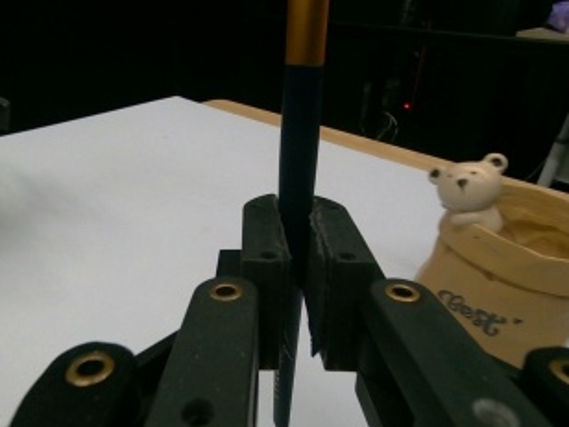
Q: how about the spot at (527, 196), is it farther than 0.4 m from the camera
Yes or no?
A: No.
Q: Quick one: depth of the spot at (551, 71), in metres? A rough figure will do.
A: 1.47
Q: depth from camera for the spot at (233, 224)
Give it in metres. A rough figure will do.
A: 0.34
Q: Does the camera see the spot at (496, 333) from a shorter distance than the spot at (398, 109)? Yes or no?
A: Yes.
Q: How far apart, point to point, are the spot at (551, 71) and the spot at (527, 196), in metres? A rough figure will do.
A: 1.55
